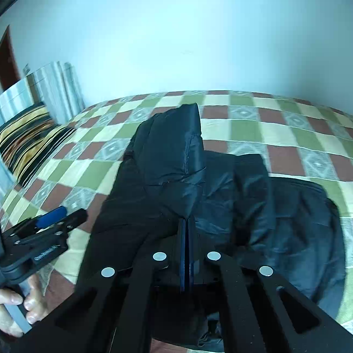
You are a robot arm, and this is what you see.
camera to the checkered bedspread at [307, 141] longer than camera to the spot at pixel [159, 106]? no
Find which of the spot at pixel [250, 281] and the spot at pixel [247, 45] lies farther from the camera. It would be the spot at pixel [247, 45].
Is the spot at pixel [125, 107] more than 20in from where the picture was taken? yes
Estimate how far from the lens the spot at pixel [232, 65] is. About 23.5in.
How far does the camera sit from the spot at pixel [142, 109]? 26.3in, roughly.
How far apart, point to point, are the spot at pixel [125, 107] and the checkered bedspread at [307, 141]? That's roughly 30.1in.
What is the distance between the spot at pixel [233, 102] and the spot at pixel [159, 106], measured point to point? Just about 12.0in.
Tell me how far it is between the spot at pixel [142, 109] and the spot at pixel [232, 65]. Looks like 17.8in.
